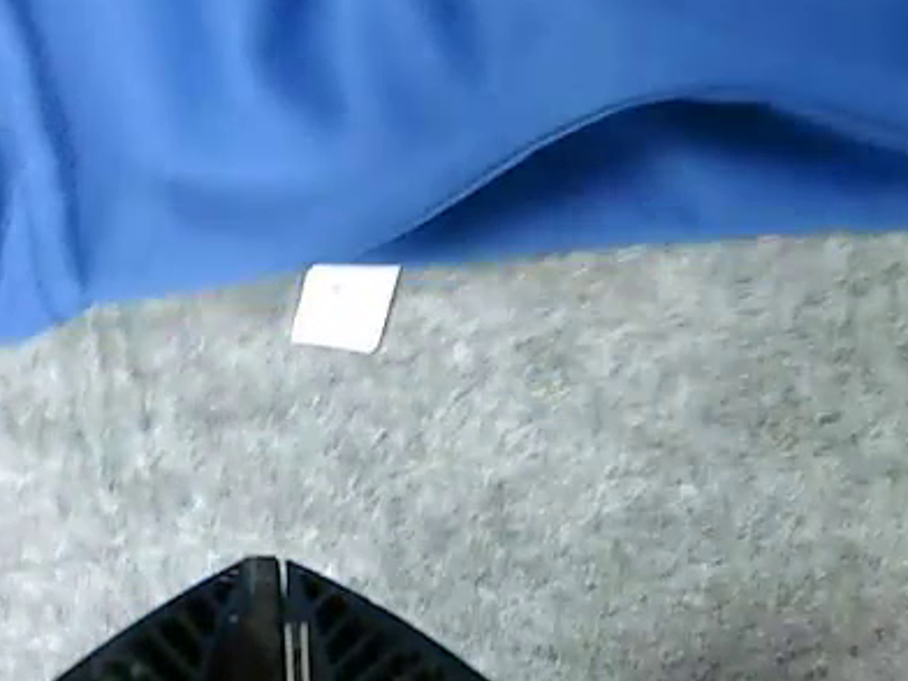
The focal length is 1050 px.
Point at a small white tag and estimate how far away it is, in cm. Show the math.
Pixel: (346, 304)
Edges: (300, 298), (389, 311)
Size in the image = √((389 - 300)² + (311 - 298)²) = 90 px
Actual size ≈ 1.5 cm
Distance = focal length × actual size / size in the image = 1050 × 1.5 / 90 = 17.5 cm
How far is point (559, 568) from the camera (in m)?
0.198
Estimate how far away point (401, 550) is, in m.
0.196
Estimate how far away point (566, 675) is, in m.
0.210
